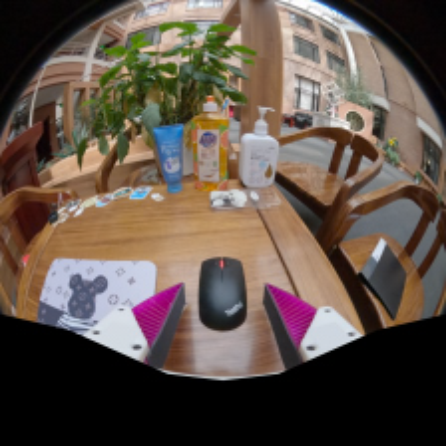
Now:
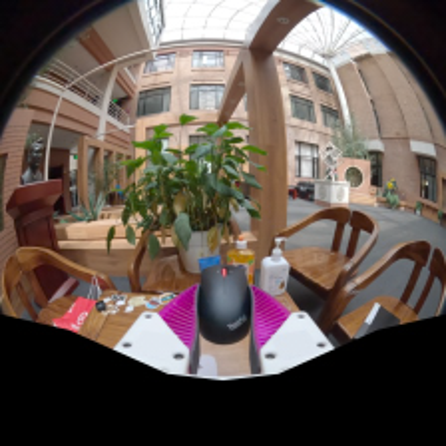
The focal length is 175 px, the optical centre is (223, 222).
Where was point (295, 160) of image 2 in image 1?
[294, 92]
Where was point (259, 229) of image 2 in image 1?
hidden
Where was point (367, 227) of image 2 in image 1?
[370, 155]
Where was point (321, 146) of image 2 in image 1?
[323, 84]
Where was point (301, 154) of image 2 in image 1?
[301, 87]
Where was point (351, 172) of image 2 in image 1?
[353, 116]
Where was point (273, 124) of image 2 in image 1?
[269, 42]
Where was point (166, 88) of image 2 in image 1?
[157, 26]
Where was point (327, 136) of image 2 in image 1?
[330, 77]
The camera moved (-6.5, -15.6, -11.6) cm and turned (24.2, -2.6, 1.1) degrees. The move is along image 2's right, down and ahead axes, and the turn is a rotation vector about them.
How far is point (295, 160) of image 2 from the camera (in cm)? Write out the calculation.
In image 1: (294, 92)
Lens distortion: too large to triangulate
Estimated depth: about 696.3 cm
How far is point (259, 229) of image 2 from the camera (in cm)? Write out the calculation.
In image 1: hidden, so can't triangulate
Estimated depth: about 163.3 cm
